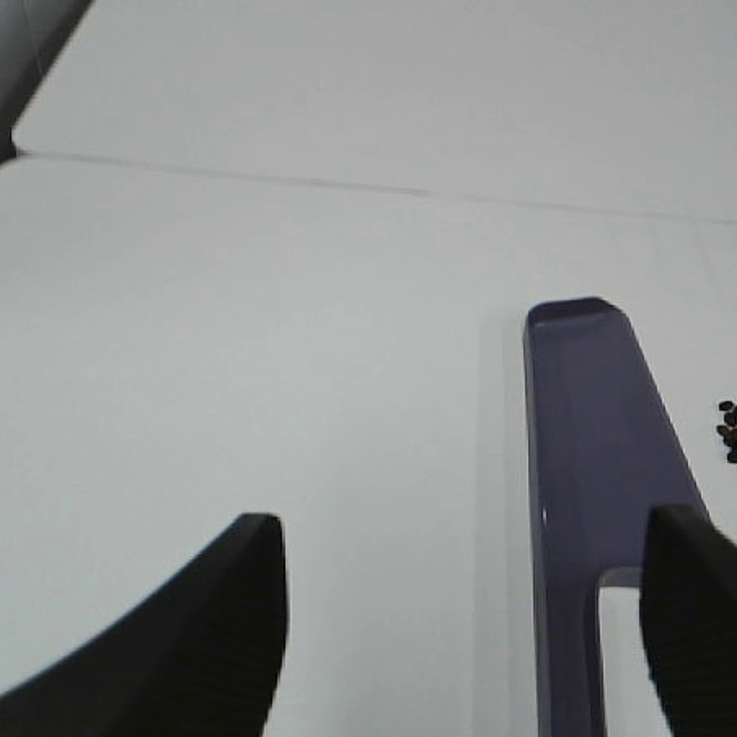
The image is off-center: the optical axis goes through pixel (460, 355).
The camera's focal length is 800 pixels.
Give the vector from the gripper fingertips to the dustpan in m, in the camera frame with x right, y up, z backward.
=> (0.075, -0.048, -0.357)
